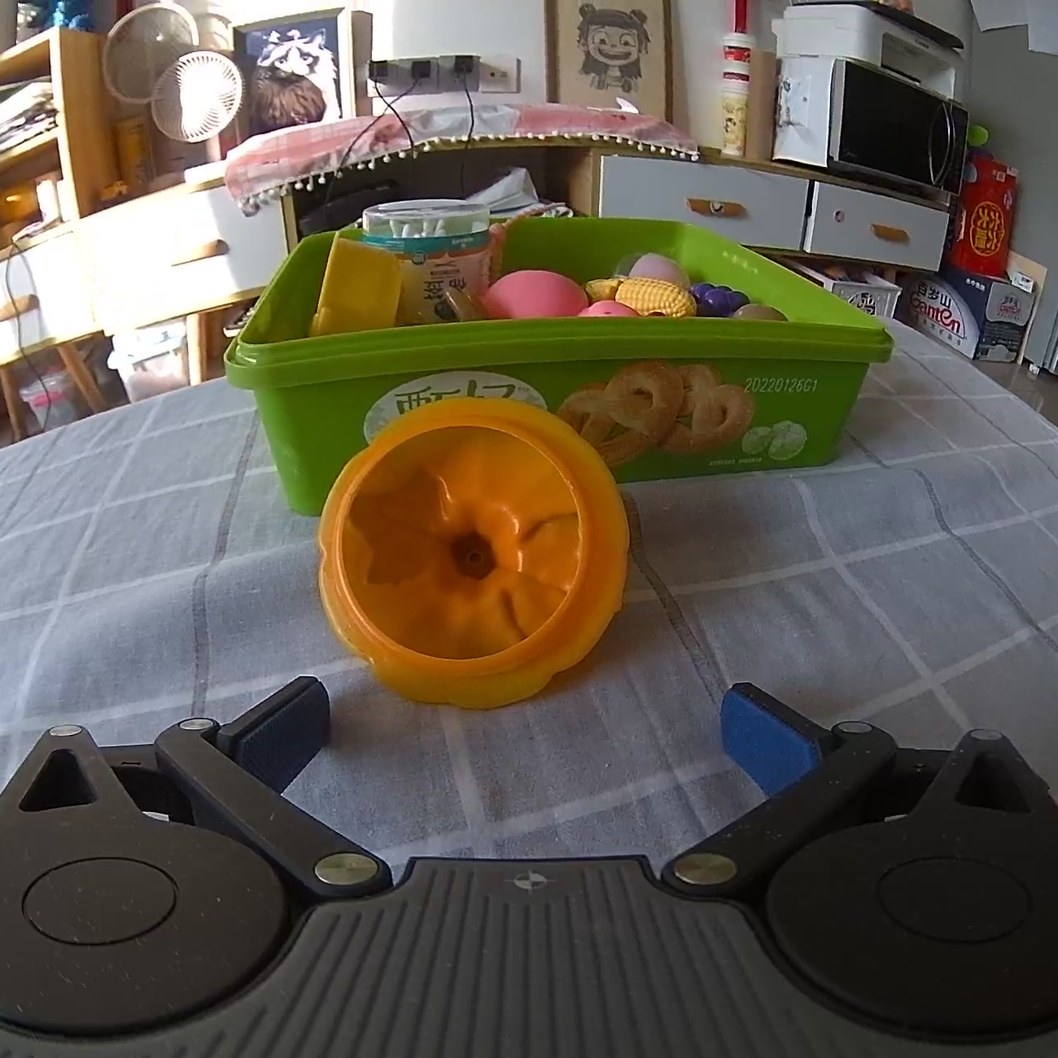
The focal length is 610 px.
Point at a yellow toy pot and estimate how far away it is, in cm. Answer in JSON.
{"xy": [474, 538], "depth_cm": 17.6}
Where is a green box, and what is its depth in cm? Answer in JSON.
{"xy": [325, 395], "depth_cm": 17.7}
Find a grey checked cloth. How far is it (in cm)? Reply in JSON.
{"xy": [116, 574], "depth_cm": 19.0}
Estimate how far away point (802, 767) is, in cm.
9.8
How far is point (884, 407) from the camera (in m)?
0.30
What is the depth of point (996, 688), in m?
0.15
